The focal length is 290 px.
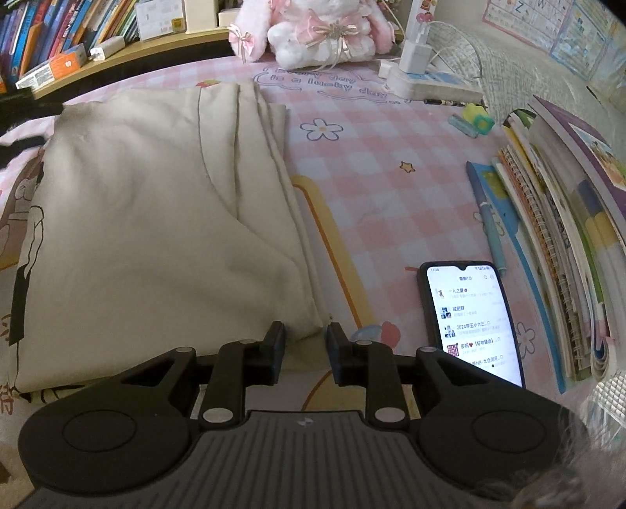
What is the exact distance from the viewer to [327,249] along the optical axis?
0.694ft

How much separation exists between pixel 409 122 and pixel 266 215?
0.239 meters

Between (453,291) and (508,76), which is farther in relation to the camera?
(508,76)

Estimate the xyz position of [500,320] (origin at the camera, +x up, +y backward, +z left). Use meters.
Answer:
(-0.044, -0.181, -0.149)

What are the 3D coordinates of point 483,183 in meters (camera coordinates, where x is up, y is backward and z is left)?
(0.084, -0.265, -0.196)

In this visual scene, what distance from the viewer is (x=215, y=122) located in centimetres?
24.4

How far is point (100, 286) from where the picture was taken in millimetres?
151

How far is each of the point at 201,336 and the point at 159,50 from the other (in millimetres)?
473

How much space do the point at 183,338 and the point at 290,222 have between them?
95 millimetres

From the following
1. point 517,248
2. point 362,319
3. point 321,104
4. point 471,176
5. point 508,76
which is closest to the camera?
point 362,319

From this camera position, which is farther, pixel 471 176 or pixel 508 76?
pixel 508 76

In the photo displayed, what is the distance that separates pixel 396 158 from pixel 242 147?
15.0 cm

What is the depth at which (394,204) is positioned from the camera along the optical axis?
0.239 meters

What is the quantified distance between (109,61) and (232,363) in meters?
0.535

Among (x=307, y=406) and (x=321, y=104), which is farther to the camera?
(x=321, y=104)

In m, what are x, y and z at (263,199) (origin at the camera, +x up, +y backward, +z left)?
(0.043, -0.198, 0.027)

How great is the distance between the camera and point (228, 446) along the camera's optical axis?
0.047m

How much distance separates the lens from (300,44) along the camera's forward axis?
1.025 feet

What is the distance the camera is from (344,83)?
0.346 m

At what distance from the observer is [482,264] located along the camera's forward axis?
7.99 inches

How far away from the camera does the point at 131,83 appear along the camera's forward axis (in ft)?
1.105

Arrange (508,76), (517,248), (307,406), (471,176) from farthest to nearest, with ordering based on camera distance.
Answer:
(508,76), (471,176), (517,248), (307,406)

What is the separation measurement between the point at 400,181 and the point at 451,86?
0.234m
